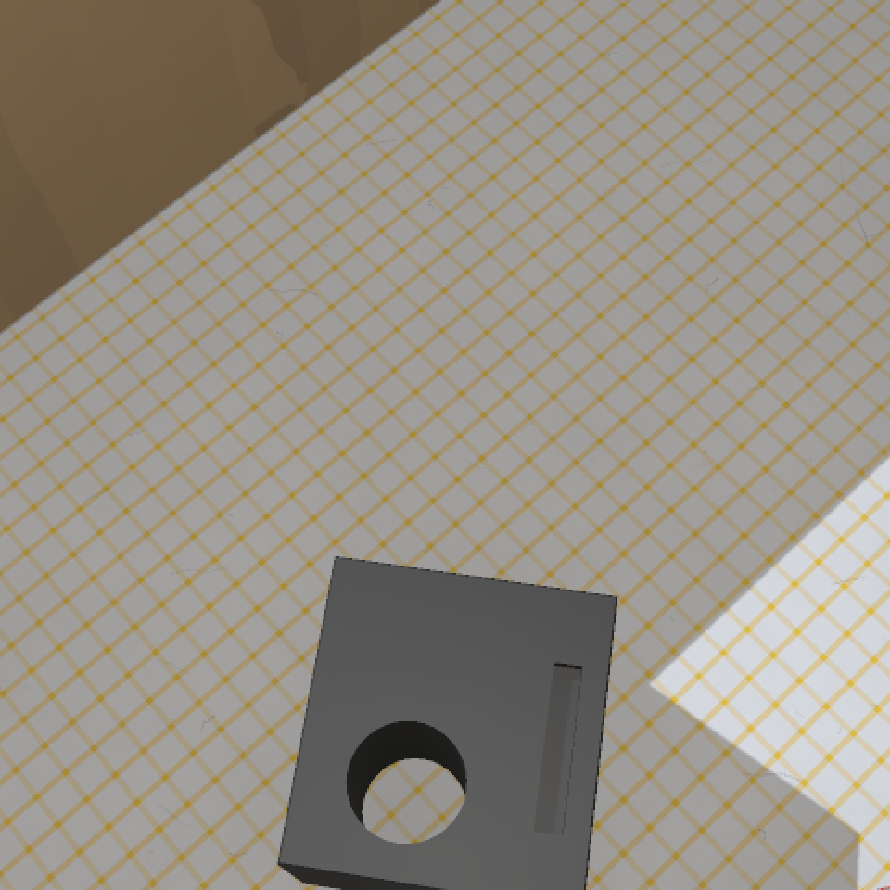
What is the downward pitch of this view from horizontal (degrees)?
about 68°
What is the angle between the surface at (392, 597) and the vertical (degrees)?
about 90°
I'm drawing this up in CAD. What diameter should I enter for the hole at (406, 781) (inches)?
about 1.1 in
